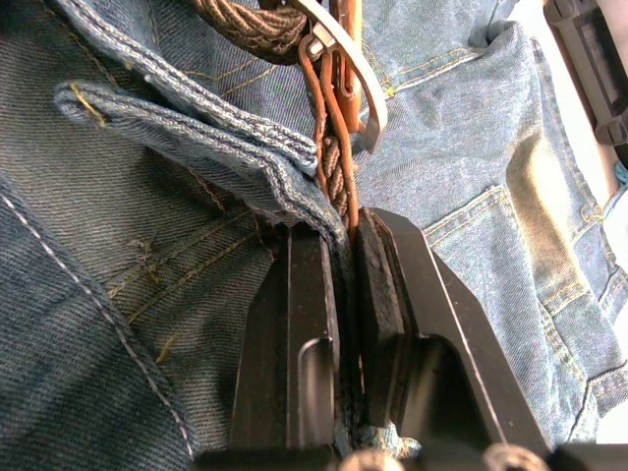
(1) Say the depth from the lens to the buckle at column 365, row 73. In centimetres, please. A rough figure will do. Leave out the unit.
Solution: 8
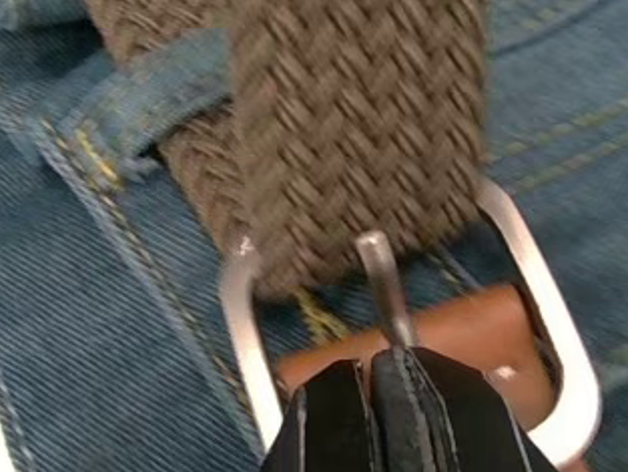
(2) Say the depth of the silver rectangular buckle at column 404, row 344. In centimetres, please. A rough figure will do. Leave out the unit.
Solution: 9
